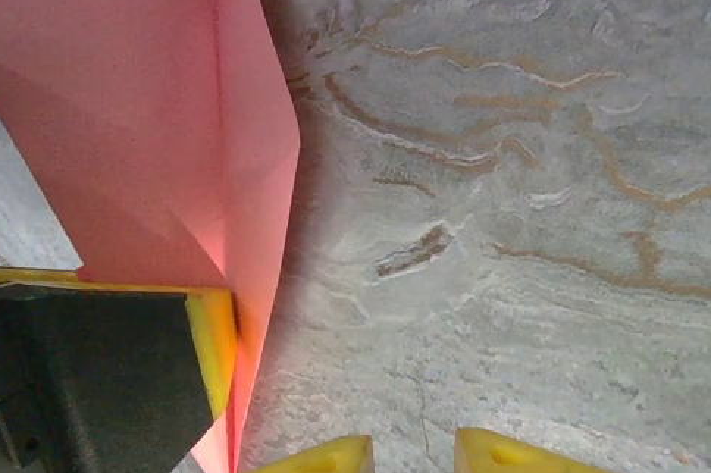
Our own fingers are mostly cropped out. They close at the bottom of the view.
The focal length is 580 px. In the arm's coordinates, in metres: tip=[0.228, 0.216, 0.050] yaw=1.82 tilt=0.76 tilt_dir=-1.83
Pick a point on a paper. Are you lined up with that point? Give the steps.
Paper: pixel (105, 13)
Going straight down, the gripper lands at: (523, 396)
Gap right in the picture: about -0.109 m
Gap up in the picture: about 0.094 m
Picture right, in the arm's axes = (cos(yaw), sin(yaw)) = (cos(1.82), sin(1.82)) = (-0.247, 0.969)
Picture up, in the arm's axes = (-sin(yaw), cos(yaw)) = (-0.969, -0.247)
Move = gap right * picture right + gap up * picture up = -0.109 * (-0.247, 0.969) + 0.094 * (-0.969, -0.247) = (-0.064, -0.129) m
New position = tip + move = (0.228, 0.216) + (-0.064, -0.129) = (0.164, 0.087) m
Distance to move = sqrt((-0.064)^2 + (-0.129)^2) = 0.144 m
Lined up (within 0.02 m)? 0.144 >= 0.02, so no
